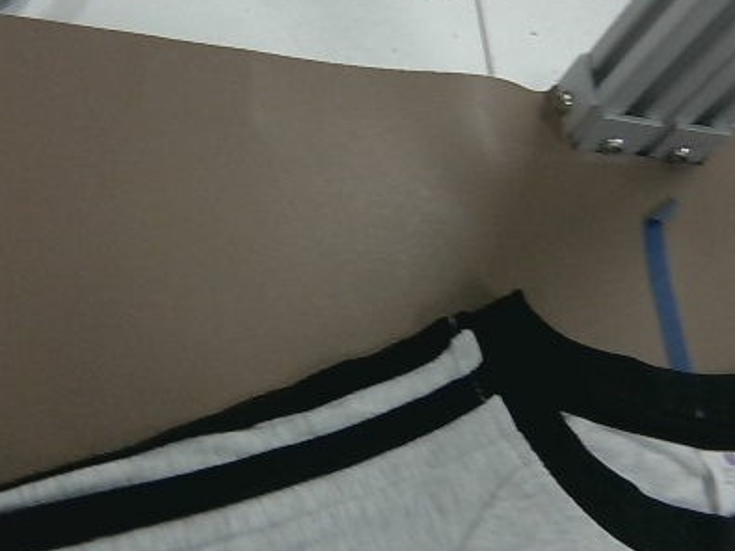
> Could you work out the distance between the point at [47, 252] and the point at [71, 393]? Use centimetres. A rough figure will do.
5
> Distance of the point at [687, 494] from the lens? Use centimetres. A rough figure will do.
30
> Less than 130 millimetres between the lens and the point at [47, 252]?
no
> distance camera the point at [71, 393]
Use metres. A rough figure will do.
0.25
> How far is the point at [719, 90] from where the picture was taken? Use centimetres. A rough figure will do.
32
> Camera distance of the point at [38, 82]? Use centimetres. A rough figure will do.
29
